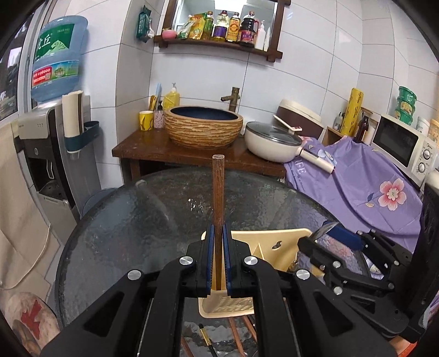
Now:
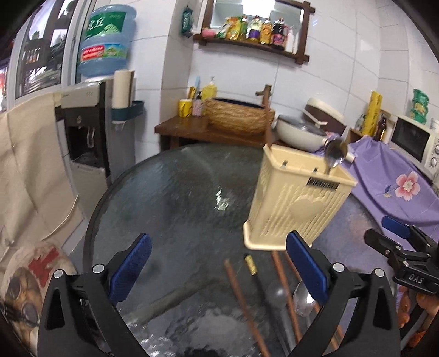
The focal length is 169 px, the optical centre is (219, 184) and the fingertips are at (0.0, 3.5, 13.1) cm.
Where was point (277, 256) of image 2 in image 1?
[234, 322]
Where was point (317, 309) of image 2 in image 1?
out of view
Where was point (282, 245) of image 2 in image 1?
[240, 311]
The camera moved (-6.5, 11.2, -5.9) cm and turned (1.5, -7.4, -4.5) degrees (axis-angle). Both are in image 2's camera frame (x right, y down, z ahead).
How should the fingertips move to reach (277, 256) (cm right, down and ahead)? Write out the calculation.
Same point in image 1: (234, 322)
Lens distortion: too large to triangulate
Depth ≈ 25.0 cm
Right of the camera ≈ 9.6 cm
Down from the camera ≈ 11.9 cm
Offset = (right, down, depth) - fingertips = (9.6, 11.9, 25.0) - (0.0, 3.5, 13.1) = (9.6, 8.4, 11.9) cm
Between the fingers? no
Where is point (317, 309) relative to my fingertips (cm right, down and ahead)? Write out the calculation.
Same point in image 1: out of view, so can't triangulate
Depth ≈ 16.6 cm
Right of the camera ≈ 14.6 cm
Down from the camera ≈ 18.4 cm
Offset = (right, down, depth) - fingertips = (14.6, 18.4, 16.6) - (0.0, 3.5, 13.1) = (14.6, 14.9, 3.5) cm
Between the fingers? no
